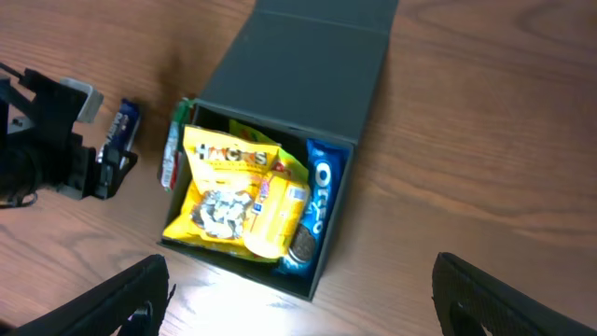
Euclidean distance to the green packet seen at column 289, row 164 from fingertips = 28.9 centimetres
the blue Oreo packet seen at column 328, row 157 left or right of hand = Right
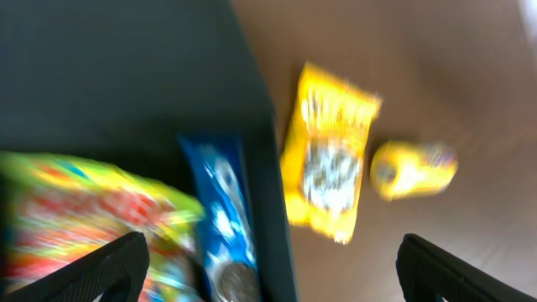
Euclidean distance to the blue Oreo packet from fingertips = 13.9 centimetres
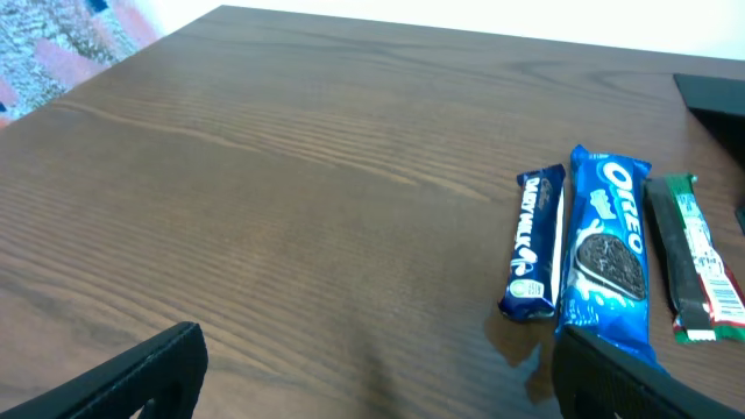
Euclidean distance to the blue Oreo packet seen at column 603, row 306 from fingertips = 16.2 centimetres
